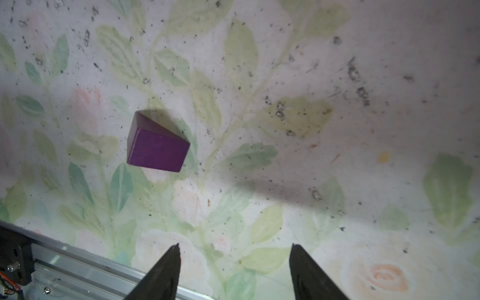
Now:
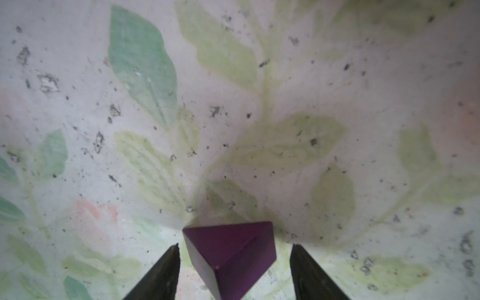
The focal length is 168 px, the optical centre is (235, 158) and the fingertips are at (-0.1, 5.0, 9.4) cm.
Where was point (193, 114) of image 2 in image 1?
[140, 1]
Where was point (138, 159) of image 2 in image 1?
[111, 45]
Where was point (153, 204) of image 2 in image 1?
[122, 82]
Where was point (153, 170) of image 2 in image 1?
[120, 52]
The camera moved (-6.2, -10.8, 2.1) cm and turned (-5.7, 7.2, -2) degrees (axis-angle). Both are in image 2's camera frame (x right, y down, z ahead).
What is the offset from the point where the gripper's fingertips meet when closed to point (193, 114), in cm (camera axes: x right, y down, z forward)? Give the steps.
Same point in image 1: (140, 1)
Lens distortion: small, but non-square pixels can throw off triangulation
Depth ≈ 8.8 cm
Right of the camera = (x - centre x) × depth / focal length = (193 - 235) × 8.8 / 168 = -2.2 cm
Down from the camera = (y - centre y) × depth / focal length = (114 - 158) × 8.8 / 168 = -2.3 cm
From the fingertips = (right, down, depth) - fingertips = (-2.2, -2.3, 8.8) - (-0.1, 5.0, 9.4) = (-2.1, -7.3, -0.6) cm
Between the fingers? no
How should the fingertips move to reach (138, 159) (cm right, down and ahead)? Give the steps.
Same point in image 1: (111, 45)
Lens distortion: small
Without the rotation = (111, 45) rotated by (5.7, -7.2, 2) degrees = (67, -2)
Shift in y = -2 - 159 = -161 px
Pixels from centre = -2 - 158 = -160 px
Depth = (focal length × move down - pixels from centre × move ahead) / shift = (168 × (-10.8) - (-160) × 2.1) / (-161) = (-1814.4 - (-336)) / (-161) = -1478.4 / (-161) = 9.2 cm
Right of the camera = (x - centre x) × depth / focal length = (138 - 235) × 9.2 / 168 = -5.3 cm
Down from the camera = (y - centre y) × depth / focal length = (159 - 158) × 9.2 / 168 = 0.1 cm
From the fingertips = (right, down, depth) - fingertips = (-5.3, 0.1, 9.2) - (-0.1, 5.0, 9.4) = (-5.2, -4.9, -0.2) cm
Between the fingers? no
